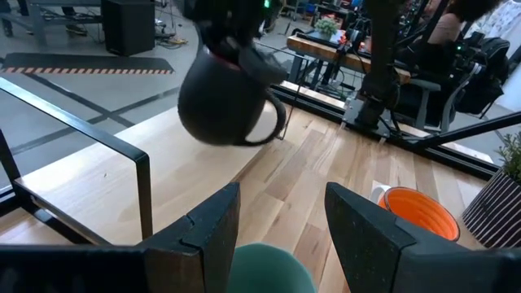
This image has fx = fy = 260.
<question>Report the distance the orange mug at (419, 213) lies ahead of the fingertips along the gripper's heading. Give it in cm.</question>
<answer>19.7 cm</answer>
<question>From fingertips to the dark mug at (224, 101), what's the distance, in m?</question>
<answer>0.199 m</answer>
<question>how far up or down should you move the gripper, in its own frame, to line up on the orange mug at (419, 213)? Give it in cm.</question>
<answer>14.1 cm down</answer>
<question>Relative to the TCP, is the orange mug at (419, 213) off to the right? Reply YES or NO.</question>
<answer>YES</answer>
